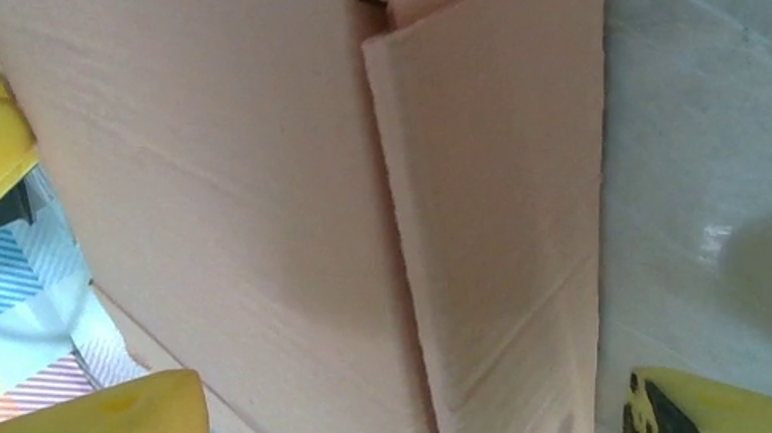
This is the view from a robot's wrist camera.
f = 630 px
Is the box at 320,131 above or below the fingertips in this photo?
The box at 320,131 appears above the fingertips in the photo.
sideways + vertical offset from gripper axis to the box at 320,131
1.0 cm left and 4.6 cm up, roughly.
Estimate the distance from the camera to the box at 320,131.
Somewhere near 6.7 cm.
